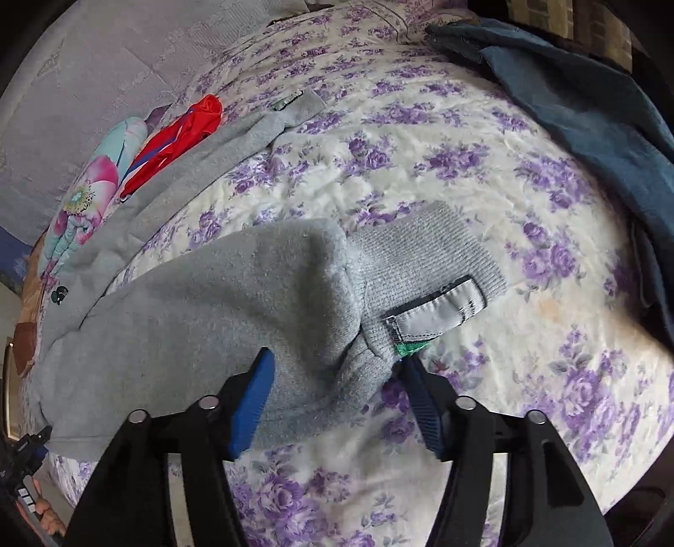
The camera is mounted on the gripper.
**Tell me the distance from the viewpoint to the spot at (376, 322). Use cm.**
12

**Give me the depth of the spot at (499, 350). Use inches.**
4

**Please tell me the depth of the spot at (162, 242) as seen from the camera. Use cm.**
24

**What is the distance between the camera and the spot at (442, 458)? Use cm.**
6

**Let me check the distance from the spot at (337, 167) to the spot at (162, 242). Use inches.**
8

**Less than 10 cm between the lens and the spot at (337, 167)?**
No

